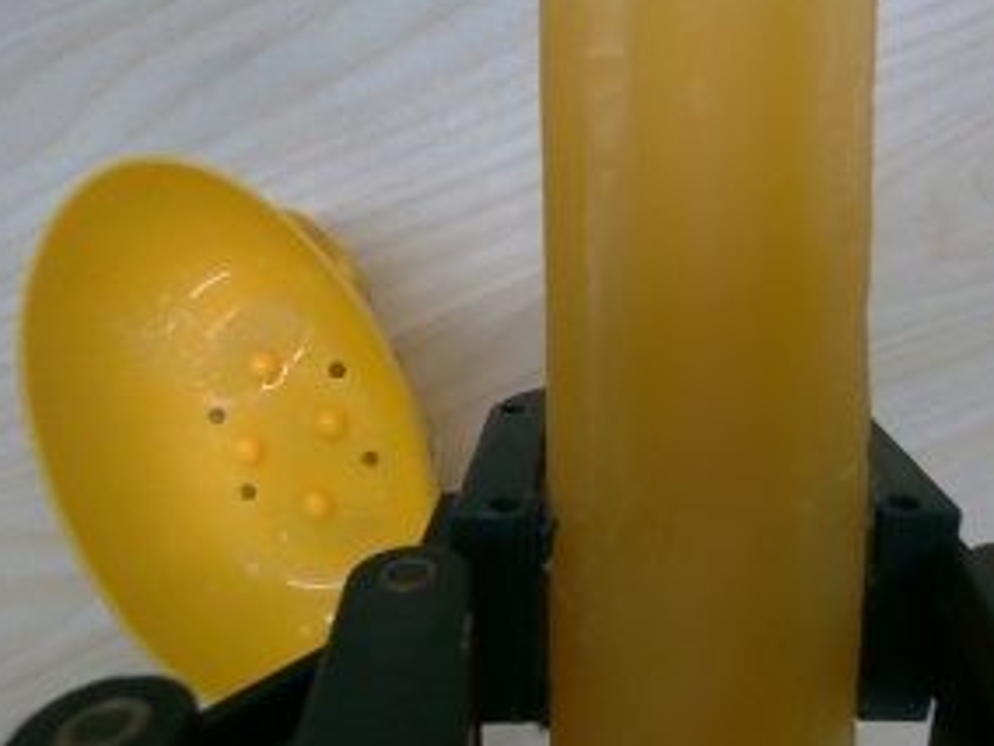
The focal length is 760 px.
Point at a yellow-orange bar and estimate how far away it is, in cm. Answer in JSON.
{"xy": [705, 68], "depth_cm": 6.5}
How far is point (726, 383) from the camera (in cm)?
6.9
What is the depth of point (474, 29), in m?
0.197
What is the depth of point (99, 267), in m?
0.156
